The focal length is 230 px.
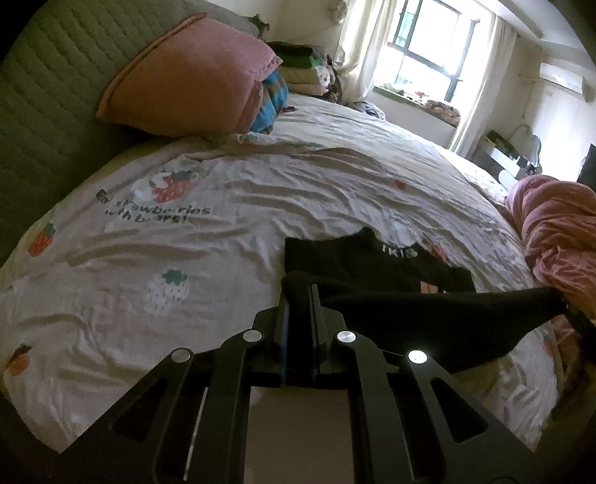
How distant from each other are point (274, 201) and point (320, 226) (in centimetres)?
10.1

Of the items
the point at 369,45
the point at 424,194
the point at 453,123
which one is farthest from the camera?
the point at 453,123

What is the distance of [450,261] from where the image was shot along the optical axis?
1.453 ft

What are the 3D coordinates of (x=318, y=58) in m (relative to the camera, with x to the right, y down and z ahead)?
(0.169, -1.431, 1.426)

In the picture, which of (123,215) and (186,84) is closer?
(123,215)

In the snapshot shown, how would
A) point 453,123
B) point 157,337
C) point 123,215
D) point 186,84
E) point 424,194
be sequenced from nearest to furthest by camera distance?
point 157,337
point 123,215
point 186,84
point 424,194
point 453,123

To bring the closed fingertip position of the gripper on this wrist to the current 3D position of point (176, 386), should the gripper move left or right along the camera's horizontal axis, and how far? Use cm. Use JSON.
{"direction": "left", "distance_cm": 3.6}

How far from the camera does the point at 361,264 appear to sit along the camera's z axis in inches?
14.30

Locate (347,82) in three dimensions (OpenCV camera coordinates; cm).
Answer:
(54.0, -168.3, 203.8)

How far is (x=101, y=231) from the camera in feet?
0.924

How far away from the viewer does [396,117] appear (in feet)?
7.735

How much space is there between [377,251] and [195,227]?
31.6 cm

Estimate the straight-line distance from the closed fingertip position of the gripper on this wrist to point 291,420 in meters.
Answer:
0.164

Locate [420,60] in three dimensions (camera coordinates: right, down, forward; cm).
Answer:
(179.4, -257.9, 222.2)

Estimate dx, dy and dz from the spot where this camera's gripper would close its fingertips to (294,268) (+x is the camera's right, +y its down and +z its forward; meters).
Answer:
(-0.004, 0.010, 0.194)

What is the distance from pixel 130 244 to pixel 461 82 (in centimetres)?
402.1

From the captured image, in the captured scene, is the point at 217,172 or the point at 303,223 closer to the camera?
the point at 303,223

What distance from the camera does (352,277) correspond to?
0.339 meters

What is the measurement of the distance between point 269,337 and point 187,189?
16.36 inches

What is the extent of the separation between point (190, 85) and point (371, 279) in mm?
602

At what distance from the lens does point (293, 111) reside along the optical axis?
1.020 metres

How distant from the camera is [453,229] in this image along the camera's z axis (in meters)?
0.540

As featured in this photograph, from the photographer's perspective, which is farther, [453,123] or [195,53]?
[453,123]

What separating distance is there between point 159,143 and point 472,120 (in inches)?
123.86

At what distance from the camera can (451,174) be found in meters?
0.962

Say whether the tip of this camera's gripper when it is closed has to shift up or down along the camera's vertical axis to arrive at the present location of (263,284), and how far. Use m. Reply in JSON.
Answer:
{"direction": "down", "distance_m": 0.030}

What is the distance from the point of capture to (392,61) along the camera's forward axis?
7.661 feet
